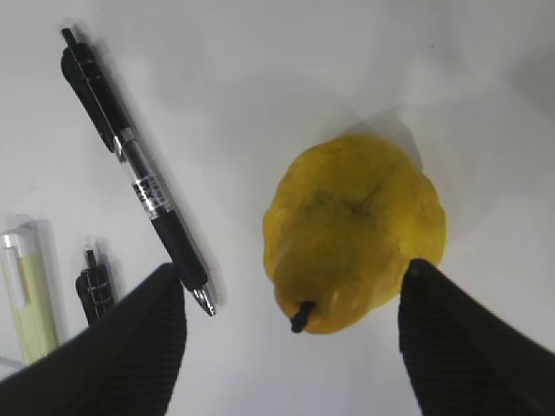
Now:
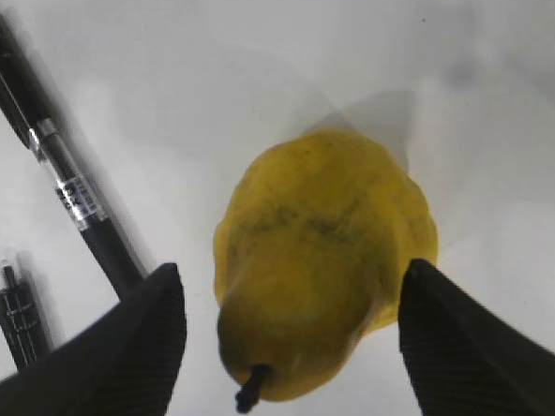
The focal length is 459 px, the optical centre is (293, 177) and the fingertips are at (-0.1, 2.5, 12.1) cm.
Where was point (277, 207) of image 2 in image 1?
[315, 192]
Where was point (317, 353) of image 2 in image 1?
[350, 293]
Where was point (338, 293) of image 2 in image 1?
[364, 253]
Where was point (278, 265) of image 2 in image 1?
[319, 232]
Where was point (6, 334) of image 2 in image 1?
[84, 307]
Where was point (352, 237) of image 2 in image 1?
[374, 213]
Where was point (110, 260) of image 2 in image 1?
[174, 246]
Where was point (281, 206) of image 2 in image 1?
[319, 191]
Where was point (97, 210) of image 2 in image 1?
[164, 202]
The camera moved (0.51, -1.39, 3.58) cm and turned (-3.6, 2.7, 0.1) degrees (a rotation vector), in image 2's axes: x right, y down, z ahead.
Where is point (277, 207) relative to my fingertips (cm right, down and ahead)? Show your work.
Match in image 1: (315, 192)
Lens distortion: small
Corrected for the turn = (315, 192) rotated by (3.6, -2.7, -0.1) degrees = (293, 163)
Shift in y = 163 - 207 = -44 px
Pixels from centre = 163 - 177 = -14 px
Depth = (focal length × move down - pixels from centre × move ahead) / shift = (459 × (-1.39) - (-14) × 3.58) / (-44) = (-638.01 - (-50.12)) / (-44) = -587.89 / (-44) = 13.4 cm
Right of the camera = (x - centre x) × depth / focal length = (277 - 293) × 13.4 / 459 = -0.5 cm
Down from the camera = (y - centre y) × depth / focal length = (207 - 177) × 13.4 / 459 = 0.9 cm
Offset = (right, down, depth) - fingertips = (-0.5, 0.9, 13.4) - (-0.1, 2.5, 12.1) = (-0.4, -1.6, 1.3) cm
Between the fingers? no
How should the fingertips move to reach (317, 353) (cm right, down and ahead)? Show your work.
Match in image 1: (350, 293)
Lens distortion: small
Corrected for the turn = (350, 293) rotated by (3.6, -2.7, -0.1) degrees = (328, 262)
Shift in y = 262 - 353 = -91 px
Pixels from centre = 262 - 177 = 85 px
Depth = (focal length × move down - pixels from centre × move ahead) / shift = (459 × (-1.39) - 85 × 3.58) / (-91) = (-638.01 - 304.3) / (-91) = -942.31 / (-91) = 10.4 cm
Right of the camera = (x - centre x) × depth / focal length = (317 - 293) × 10.4 / 459 = 0.5 cm
Down from the camera = (y - centre y) × depth / focal length = (353 - 177) × 10.4 / 459 = 4.0 cm
Offset = (right, down, depth) - fingertips = (0.5, 4.0, 10.4) - (-0.1, 2.5, 12.1) = (0.6, 1.5, -1.7) cm
Between the fingers? yes
